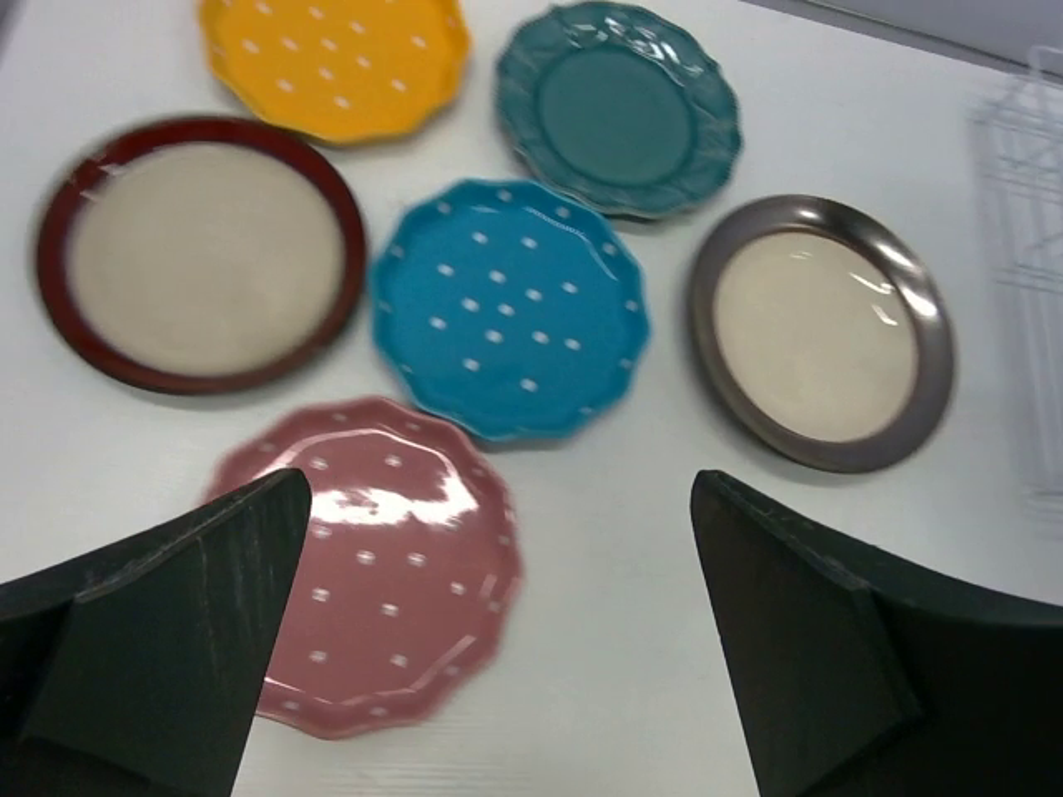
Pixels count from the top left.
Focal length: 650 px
Q1. To bring the maroon-rimmed cream plate near (138, 141) to the middle of the view, should the image content be dragged left or right?
A1. Right.

Q2. A person stands in front of the camera, facing it. Which of their hands, right or left, is farther from the maroon-rimmed cream plate near (138, 141)?
A2. Left.

